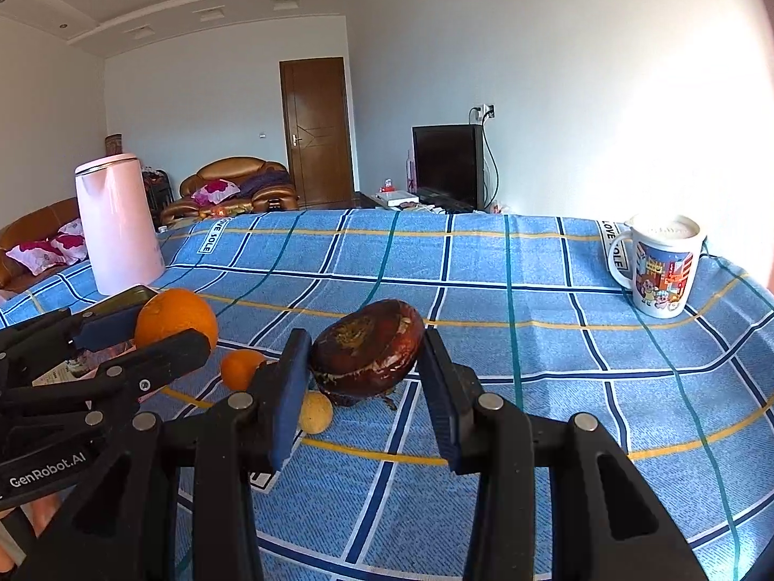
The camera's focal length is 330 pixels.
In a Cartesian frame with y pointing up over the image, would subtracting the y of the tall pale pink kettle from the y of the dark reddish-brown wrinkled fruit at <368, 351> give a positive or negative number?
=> Negative.
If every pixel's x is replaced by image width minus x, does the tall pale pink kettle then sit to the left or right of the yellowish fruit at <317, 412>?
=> Right.
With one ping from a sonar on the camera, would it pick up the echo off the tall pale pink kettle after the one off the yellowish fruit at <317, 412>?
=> Yes.
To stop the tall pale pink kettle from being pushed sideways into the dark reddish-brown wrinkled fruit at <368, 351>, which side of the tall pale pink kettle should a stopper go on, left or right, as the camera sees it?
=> Right.
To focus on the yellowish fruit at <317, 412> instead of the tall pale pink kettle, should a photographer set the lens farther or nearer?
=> Nearer.
